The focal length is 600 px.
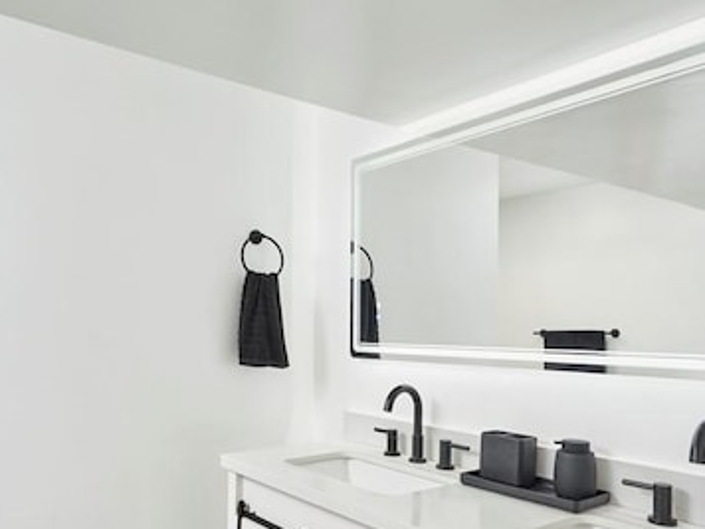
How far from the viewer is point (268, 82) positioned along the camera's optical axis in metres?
1.54

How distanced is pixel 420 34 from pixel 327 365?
4.49 feet

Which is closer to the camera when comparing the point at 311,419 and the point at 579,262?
the point at 579,262

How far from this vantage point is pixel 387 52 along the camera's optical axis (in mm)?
1402

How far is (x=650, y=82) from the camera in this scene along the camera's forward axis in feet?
4.80

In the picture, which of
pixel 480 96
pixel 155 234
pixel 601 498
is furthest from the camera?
pixel 155 234

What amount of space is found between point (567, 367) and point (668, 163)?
0.53 metres

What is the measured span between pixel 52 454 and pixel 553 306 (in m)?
1.55

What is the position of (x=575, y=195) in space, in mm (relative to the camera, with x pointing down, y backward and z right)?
(-171, -1682, 566)

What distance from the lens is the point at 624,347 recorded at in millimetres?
1527

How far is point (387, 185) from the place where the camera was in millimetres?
2204

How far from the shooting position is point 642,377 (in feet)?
4.86

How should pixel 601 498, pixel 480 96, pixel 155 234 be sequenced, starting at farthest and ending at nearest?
pixel 155 234 > pixel 480 96 > pixel 601 498

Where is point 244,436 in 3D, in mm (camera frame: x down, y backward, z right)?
(661, -2227, -416)

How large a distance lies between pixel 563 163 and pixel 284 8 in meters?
0.88

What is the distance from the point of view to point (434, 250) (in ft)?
6.76

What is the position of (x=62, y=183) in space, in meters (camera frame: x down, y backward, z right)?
(-0.26, -1.85, -0.93)

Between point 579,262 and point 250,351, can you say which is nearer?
point 579,262

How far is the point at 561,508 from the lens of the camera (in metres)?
1.37

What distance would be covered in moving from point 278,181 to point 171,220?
0.51 m

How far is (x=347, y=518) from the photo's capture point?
1.34 metres

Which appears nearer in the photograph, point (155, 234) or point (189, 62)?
point (189, 62)

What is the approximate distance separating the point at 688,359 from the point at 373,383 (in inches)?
39.7
